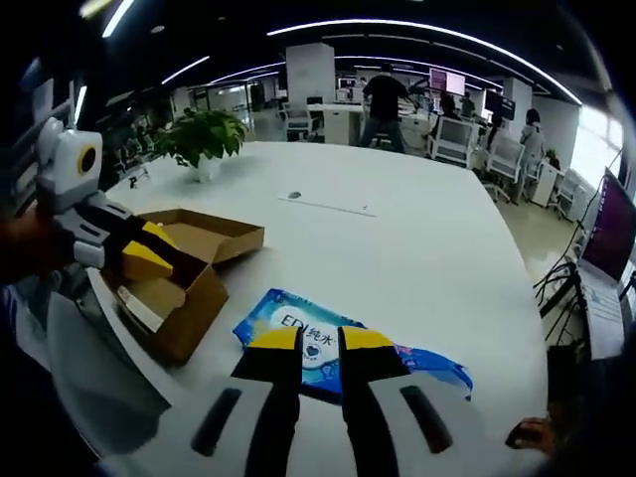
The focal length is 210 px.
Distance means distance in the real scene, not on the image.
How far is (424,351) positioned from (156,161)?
202.5 centimetres

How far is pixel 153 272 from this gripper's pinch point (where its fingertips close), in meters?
0.149

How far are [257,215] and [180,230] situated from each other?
0.215 m

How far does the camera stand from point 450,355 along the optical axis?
0.237 m

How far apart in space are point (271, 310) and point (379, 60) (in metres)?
6.422

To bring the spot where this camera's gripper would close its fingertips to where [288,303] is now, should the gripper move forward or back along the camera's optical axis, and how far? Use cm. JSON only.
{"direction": "forward", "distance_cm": 16.8}

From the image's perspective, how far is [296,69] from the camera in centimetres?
424.7

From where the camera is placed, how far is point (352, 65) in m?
4.388

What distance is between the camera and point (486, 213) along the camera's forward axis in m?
0.529

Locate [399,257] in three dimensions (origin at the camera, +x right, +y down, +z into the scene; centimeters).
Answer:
(16.8, 4.7, 40.9)

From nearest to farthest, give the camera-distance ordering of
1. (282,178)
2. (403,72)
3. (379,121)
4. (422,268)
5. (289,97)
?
(422,268), (282,178), (379,121), (403,72), (289,97)

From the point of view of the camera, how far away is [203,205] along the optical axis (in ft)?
2.031

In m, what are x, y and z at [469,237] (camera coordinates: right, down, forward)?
(0.395, 0.005, 0.445)

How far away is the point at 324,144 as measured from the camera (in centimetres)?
105.9

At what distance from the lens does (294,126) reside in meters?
3.179

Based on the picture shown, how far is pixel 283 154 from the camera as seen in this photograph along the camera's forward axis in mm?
955

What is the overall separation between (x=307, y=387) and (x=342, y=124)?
10.678 ft

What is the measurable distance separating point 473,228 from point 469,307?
0.284 m

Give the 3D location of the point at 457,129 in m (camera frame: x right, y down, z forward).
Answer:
(1.565, -1.191, 1.755)

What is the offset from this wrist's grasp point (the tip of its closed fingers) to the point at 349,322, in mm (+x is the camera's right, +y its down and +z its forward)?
(31, 65, 141)

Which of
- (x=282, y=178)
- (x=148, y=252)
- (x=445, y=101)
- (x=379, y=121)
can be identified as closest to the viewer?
(x=148, y=252)

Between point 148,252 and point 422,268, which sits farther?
point 422,268

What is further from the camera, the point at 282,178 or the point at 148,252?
the point at 282,178

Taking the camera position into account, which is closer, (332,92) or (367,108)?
(367,108)

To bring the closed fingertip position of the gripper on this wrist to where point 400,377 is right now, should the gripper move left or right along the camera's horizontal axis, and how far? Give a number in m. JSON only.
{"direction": "right", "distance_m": 0.018}

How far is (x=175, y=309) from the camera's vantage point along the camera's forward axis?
22.5cm

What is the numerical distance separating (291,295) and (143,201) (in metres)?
0.909
